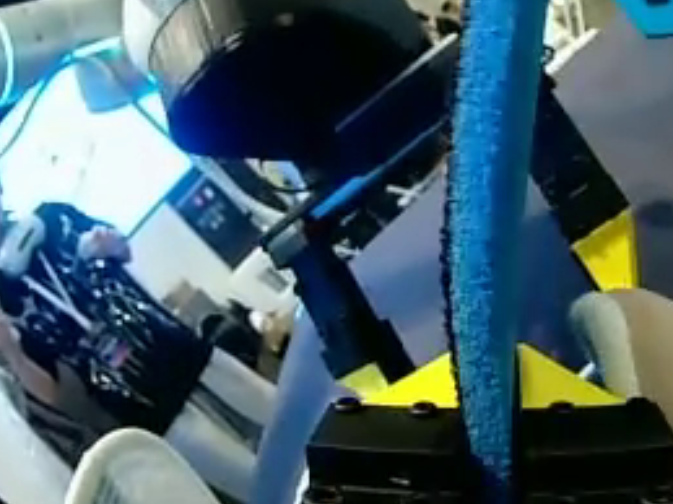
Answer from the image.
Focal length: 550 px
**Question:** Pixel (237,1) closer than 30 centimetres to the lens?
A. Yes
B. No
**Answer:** A.

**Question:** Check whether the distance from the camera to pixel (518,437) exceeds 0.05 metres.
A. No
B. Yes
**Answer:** B.

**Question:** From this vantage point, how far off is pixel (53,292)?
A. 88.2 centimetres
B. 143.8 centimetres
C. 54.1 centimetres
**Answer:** B.

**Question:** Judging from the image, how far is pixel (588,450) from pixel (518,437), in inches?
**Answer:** 0.5 inches.

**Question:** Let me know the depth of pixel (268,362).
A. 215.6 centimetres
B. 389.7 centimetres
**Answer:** B.

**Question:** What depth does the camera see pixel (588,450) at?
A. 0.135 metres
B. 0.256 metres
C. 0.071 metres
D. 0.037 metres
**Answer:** C.

